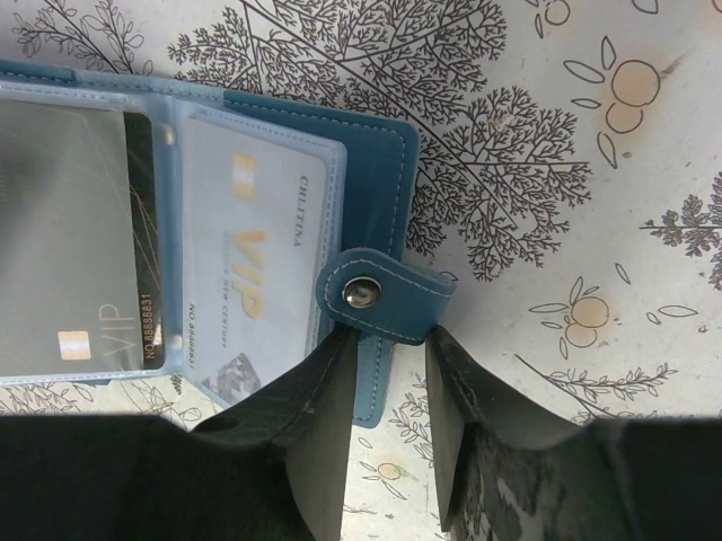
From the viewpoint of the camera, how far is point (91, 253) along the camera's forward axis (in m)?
0.149

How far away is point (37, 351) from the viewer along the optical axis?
15.8cm

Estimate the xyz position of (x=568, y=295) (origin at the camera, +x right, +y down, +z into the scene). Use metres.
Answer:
(0.058, 0.007, 0.132)

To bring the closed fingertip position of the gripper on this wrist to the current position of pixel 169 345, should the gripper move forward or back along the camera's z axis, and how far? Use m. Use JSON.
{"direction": "forward", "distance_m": 0.019}

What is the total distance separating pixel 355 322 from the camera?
0.417 ft

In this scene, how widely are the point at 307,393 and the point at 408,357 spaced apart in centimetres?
7.0

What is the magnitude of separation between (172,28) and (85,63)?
3.4 centimetres

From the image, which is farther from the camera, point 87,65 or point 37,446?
point 87,65

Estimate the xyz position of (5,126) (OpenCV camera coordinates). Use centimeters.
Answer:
(-9.1, -3.7, 13.1)

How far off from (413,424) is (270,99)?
4.42 inches

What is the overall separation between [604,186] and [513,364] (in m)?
0.058

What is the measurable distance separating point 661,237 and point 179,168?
13.3 cm

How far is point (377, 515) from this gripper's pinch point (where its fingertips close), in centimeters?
8.5

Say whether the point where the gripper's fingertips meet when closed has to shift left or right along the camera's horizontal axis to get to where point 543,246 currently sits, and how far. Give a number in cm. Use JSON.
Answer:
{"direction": "right", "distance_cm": 4.0}

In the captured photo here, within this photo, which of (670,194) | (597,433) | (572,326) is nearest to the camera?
(597,433)

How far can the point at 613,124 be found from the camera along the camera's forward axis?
11.3 centimetres

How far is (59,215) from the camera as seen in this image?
14.3 cm

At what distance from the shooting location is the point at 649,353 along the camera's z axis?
131mm

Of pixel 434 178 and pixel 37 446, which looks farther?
pixel 434 178

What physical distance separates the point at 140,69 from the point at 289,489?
136 mm

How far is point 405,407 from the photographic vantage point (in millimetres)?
164

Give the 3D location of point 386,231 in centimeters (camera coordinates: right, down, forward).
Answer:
(0.7, -1.1, 13.6)

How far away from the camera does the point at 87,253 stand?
0.487 ft

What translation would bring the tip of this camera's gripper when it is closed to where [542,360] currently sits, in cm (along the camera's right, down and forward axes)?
(4.5, 0.7, -0.7)

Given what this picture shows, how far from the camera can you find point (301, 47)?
0.427 ft

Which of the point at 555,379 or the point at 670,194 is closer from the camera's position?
the point at 670,194

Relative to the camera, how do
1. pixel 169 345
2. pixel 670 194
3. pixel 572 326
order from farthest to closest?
pixel 169 345 → pixel 572 326 → pixel 670 194
